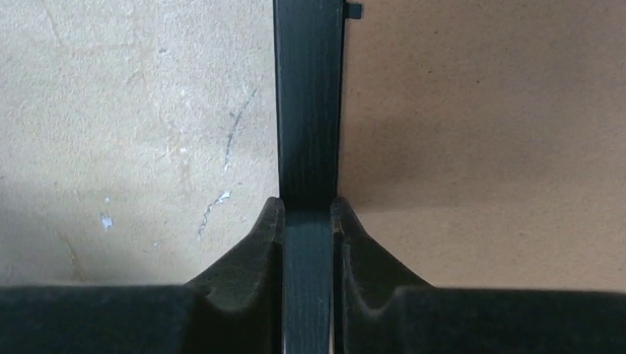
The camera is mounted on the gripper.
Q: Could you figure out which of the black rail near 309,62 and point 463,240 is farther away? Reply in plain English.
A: I think point 463,240.
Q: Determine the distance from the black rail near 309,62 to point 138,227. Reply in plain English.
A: About 0.105 metres apart.
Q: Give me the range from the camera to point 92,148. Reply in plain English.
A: Around 0.167 metres.
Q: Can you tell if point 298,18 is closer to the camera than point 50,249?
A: Yes.
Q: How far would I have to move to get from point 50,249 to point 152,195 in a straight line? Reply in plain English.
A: Looks like 0.062 metres.
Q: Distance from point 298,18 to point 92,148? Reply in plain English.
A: Looks like 0.094 metres.
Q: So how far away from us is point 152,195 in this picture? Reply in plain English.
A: The camera is 0.179 metres from point 152,195.
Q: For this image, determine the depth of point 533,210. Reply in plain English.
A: Point 533,210 sits about 0.165 metres away.
